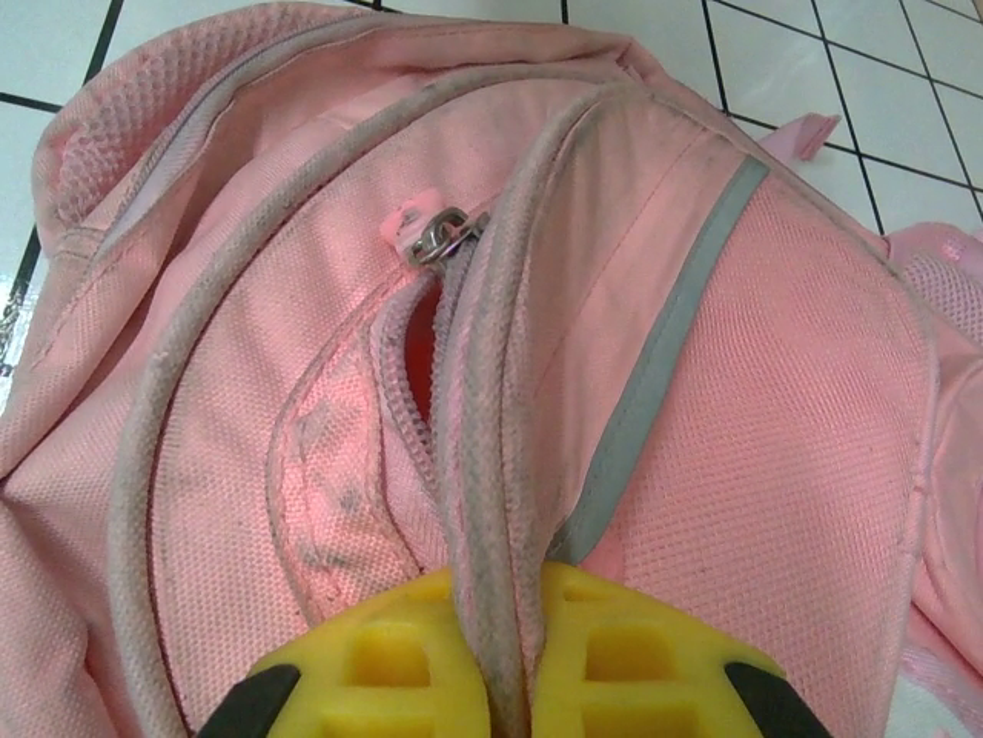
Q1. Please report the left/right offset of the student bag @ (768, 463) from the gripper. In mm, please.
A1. 66 mm to the right.

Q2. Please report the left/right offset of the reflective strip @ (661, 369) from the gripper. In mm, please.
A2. 36 mm to the right.

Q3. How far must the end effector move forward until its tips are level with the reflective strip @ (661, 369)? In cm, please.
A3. 5.6 cm.

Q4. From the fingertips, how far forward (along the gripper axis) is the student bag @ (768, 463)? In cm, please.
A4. 5.6 cm.

